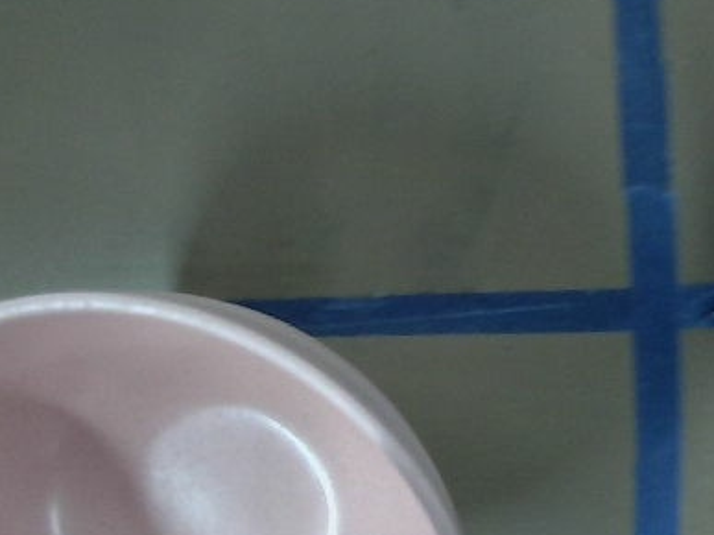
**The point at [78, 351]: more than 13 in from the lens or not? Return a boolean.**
false

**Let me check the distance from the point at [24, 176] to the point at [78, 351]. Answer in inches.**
That's roughly 2.3 in.

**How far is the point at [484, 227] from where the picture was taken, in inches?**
7.4 in or so.

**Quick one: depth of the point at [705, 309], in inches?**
It's about 7.1 in away.

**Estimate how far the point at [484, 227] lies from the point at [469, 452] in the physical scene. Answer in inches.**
Close to 2.2 in.

